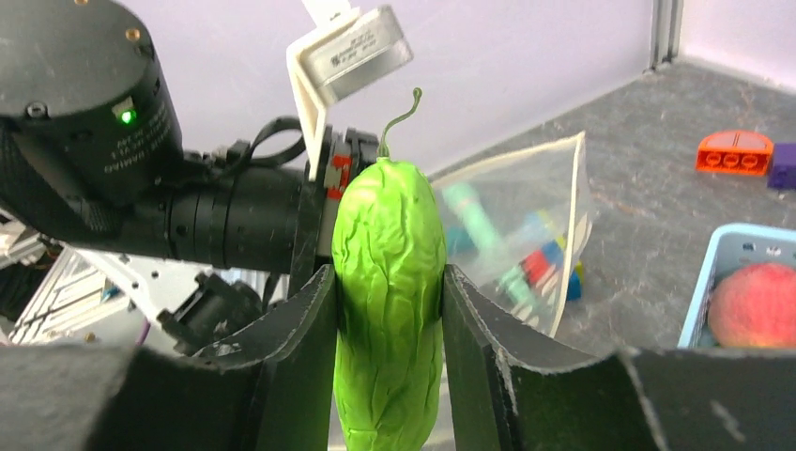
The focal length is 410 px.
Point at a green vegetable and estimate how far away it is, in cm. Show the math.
Position in the image: (388, 239)
Endpoints: (336, 271), (443, 269)
Size in the image = sqrt((443 - 336)^2 + (271 - 269)^2) = 107 px
True size: about 3.5 cm
Distance = focal length * true size / size in the image = 410 * 3.5 / 107 = 13.4 cm
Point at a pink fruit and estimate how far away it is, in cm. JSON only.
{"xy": [753, 300], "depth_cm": 29.3}
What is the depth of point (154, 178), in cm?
16.4
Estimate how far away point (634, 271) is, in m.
0.42
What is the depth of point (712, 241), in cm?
31.8
